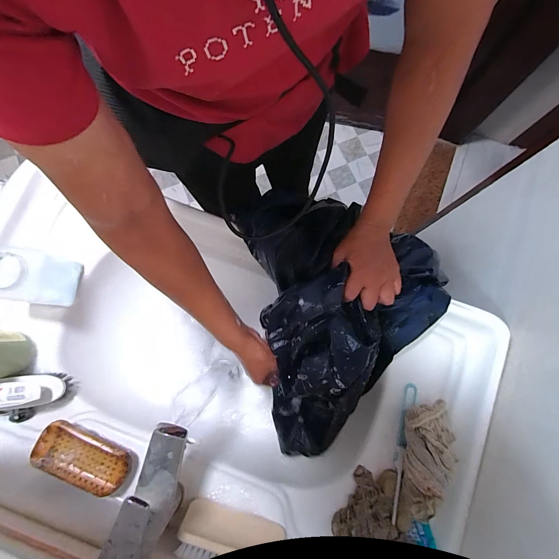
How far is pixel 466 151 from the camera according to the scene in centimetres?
152.7

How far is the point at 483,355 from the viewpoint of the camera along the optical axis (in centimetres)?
48.0

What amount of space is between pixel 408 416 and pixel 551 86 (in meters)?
1.218

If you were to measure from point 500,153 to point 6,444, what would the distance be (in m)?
1.960

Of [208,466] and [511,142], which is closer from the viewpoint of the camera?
[208,466]

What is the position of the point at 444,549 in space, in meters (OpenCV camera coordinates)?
(0.224, 0.367, 0.416)

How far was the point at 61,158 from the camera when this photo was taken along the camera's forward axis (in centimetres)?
23.3

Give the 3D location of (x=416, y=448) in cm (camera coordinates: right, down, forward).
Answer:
(19.5, 24.1, 43.8)

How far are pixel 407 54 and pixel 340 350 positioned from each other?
33.8 centimetres

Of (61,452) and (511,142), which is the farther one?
(511,142)

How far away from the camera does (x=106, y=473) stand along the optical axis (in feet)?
1.373

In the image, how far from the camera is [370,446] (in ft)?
1.585

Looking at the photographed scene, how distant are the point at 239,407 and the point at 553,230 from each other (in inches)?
24.14

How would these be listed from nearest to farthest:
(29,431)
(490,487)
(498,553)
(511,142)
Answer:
1. (498,553)
2. (490,487)
3. (29,431)
4. (511,142)

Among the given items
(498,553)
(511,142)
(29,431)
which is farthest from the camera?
(511,142)

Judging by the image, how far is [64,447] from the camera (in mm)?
421

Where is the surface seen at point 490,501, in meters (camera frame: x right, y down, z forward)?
(0.279, 0.293, 0.405)

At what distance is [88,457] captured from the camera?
42.0 cm

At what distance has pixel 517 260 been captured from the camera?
0.522 m

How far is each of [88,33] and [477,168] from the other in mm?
1711

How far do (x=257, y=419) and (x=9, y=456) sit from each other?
371 mm

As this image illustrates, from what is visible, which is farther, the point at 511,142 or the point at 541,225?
the point at 511,142

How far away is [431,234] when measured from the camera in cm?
86.9
